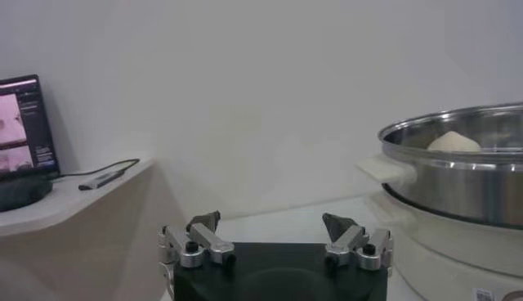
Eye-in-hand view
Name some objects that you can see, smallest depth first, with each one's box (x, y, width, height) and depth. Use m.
1. stainless steel steamer basket: [378, 103, 145, 126]; 0.251 m
2. white electric steamer pot: [358, 104, 165, 197]; 0.276 m
3. white steamed bun: [427, 131, 54, 21]; 0.407 m
4. black round object: [0, 177, 53, 35]; 0.459 m

